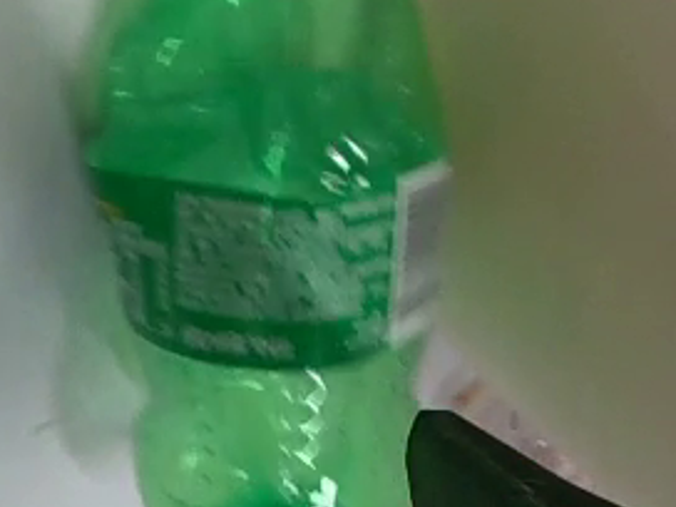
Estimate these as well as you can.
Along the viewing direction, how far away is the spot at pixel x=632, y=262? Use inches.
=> 7.0 inches
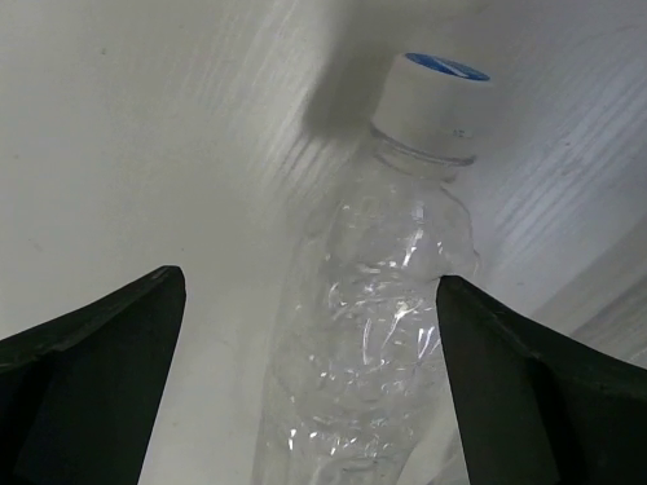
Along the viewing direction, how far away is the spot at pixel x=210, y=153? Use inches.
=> 8.0 inches
